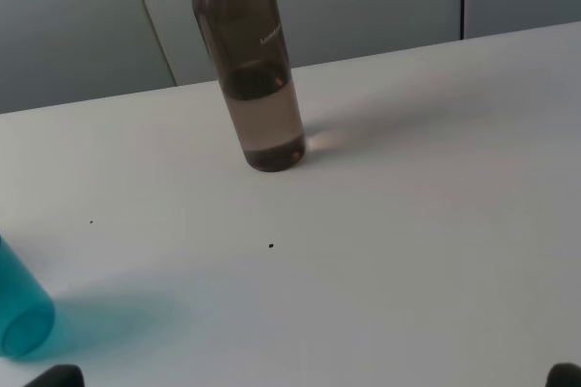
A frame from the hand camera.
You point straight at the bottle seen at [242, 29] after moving 3.0 cm left and 4.2 cm up.
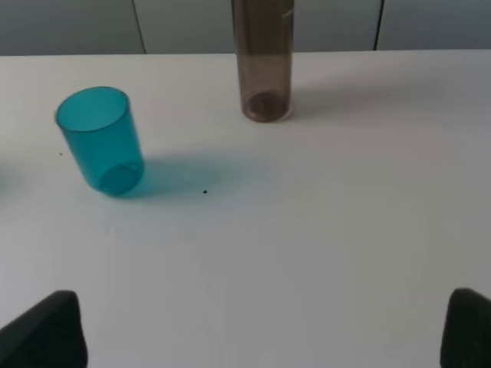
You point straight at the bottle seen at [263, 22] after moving 2.7 cm right and 4.1 cm up.
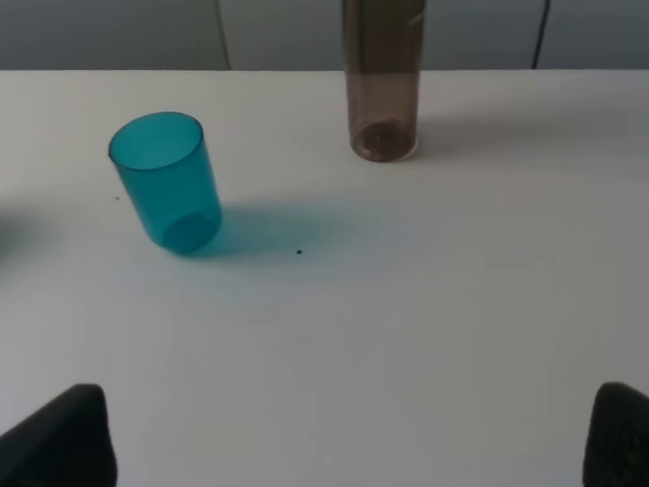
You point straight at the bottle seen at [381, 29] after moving 5.3 cm right and 4.1 cm up.
